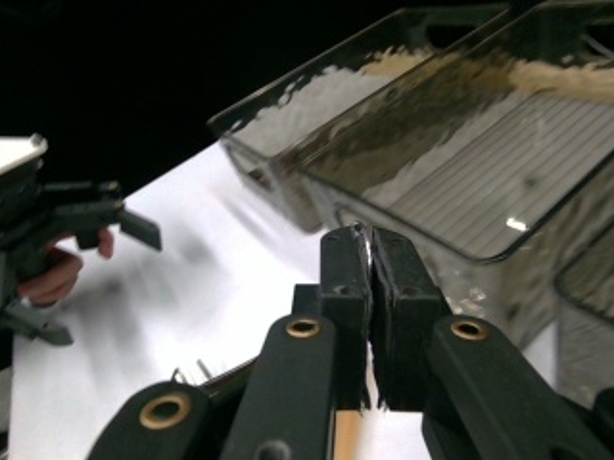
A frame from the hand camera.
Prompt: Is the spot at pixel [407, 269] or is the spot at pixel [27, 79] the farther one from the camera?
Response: The spot at pixel [27, 79]

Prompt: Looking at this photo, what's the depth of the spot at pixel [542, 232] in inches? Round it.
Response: Approx. 7 inches

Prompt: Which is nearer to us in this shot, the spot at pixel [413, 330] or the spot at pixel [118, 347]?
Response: The spot at pixel [413, 330]

